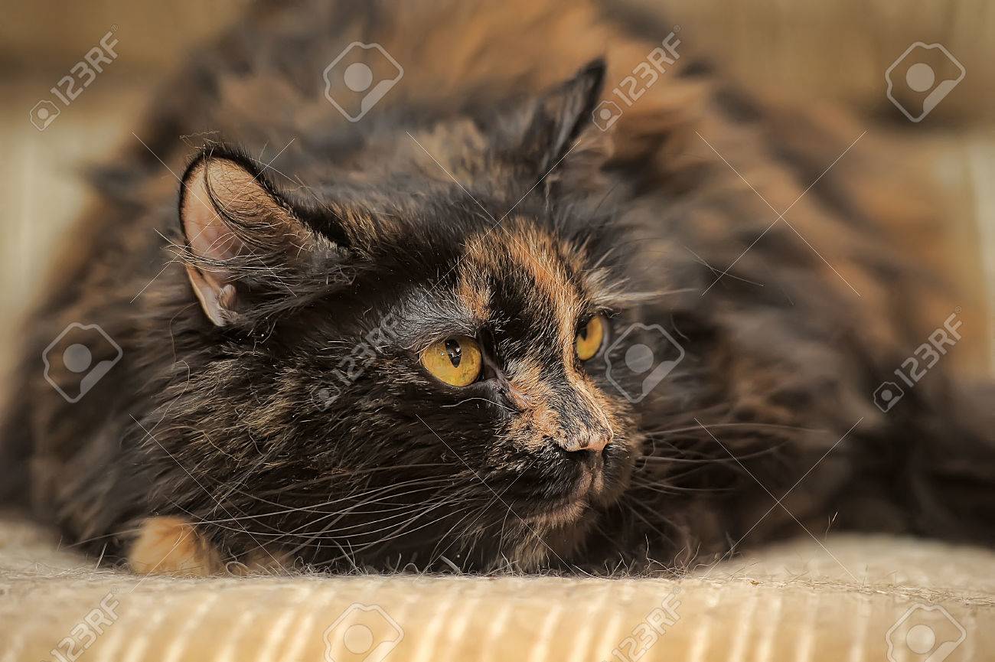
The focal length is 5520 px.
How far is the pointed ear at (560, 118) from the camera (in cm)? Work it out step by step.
Endpoints: (502, 146), (606, 77)
Actual size ≈ 3.3 cm
Size in the image = √((606 - 502)² + (146 - 77)²) = 125 px
Depth = focal length × actual size / size in the image = 5520 × 3.3 / 125 = 145.7 cm
